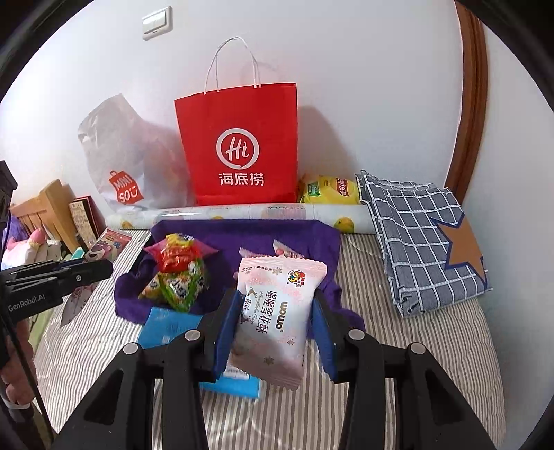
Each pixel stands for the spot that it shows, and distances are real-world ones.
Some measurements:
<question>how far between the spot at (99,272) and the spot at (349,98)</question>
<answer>0.533 metres</answer>
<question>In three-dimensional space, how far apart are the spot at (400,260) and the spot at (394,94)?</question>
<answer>0.386 metres</answer>
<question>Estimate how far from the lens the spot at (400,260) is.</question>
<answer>0.291 metres</answer>
